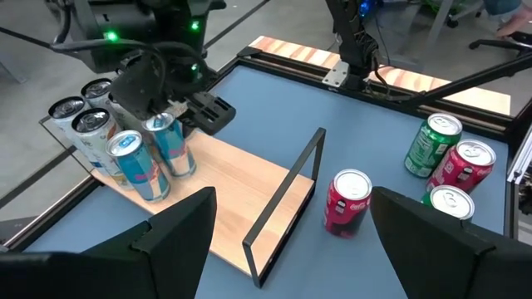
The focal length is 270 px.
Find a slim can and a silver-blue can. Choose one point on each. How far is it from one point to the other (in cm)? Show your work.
Slim can: pixel (95, 125), depth ≈ 40.2 cm
Silver-blue can: pixel (161, 124), depth ≈ 43.1 cm
Gap in the image plane ≈ 9.0 cm
Depth gap = 43.1 - 40.2 = 2.9 cm
Distance = √(gap in the image plane² + depth gap²) = √(9.0² + 2.9²) = 9.5 cm
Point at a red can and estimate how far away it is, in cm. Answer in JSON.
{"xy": [350, 187], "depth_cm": 39.5}
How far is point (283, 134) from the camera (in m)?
0.649
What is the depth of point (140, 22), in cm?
25.3
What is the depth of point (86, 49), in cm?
23.1
